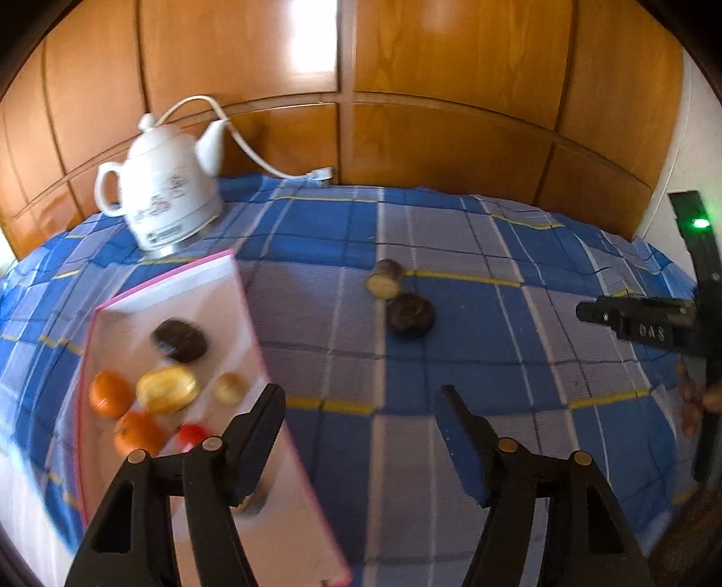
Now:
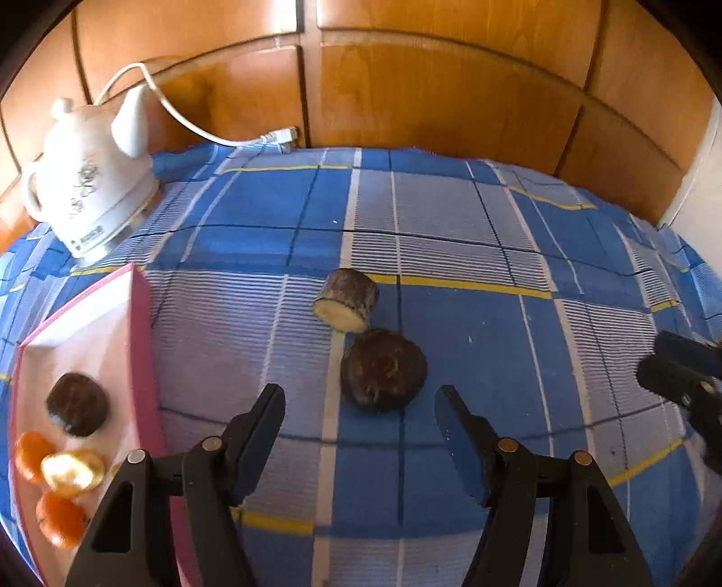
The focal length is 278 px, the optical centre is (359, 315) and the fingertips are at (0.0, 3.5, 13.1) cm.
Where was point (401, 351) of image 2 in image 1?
[422, 303]
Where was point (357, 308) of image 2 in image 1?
[395, 279]
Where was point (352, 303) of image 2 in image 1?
[392, 276]
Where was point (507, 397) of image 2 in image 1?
[489, 339]
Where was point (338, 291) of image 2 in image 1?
[383, 269]
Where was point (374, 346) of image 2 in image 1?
[406, 299]
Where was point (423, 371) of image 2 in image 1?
[433, 318]
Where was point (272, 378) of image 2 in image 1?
[341, 322]
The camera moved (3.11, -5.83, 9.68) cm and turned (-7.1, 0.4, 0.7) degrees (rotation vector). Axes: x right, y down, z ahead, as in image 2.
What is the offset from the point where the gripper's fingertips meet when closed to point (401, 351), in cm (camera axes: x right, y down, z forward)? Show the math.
Match in image 1: (422, 303)
Lens distortion: small
Without the rotation = (422, 303) rotated by (7.1, -0.4, -0.7) degrees = (420, 267)
Disparity in y = 267 − 351 = -84 px
Pixels from centre = 267 − 315 = -48 px
Depth = (focal length × move down − pixels from centre × move ahead) ÷ disparity = (278 × (-5.83) − (-48) × 9.68) ÷ (-84) = (-1620.74 − (-464.64)) ÷ (-84) = -1156.1 ÷ (-84) = 13.8 cm
Right of the camera = (x − centre x) × depth ÷ focal length = (401 − 359) × 13.8 ÷ 278 = 2.1 cm
Down from the camera = (y − centre y) × depth ÷ focal length = (351 − 315) × 13.8 ÷ 278 = 1.8 cm
Offset = (right, down, depth) − fingertips = (2.1, 1.8, 13.8) − (0.0, 3.5, 13.1) = (2.1, -1.7, 0.7) cm
Between the fingers? maybe
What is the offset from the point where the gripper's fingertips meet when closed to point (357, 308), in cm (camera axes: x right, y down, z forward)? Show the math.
Match in image 1: (395, 279)
Lens distortion: small
Without the rotation = (395, 279) rotated by (7.1, -0.4, -0.7) degrees = (393, 243)
Disparity in y = 243 − 308 = -65 px
Pixels from centre = 243 − 315 = -72 px
Depth = (focal length × move down − pixels from centre × move ahead) ÷ disparity = (278 × (-5.83) − (-72) × 9.68) ÷ (-65) = (-1620.74 − (-696.96)) ÷ (-65) = -923.78 ÷ (-65) = 14.2 cm
Right of the camera = (x − centre x) × depth ÷ focal length = (357 − 359) × 14.2 ÷ 278 = -0.1 cm
Down from the camera = (y − centre y) × depth ÷ focal length = (308 − 315) × 14.2 ÷ 278 = -0.4 cm
Offset = (right, down, depth) − fingertips = (-0.1, -0.4, 14.2) − (0.0, 3.5, 13.1) = (-0.1, -3.9, 1.1) cm
Between the fingers? no
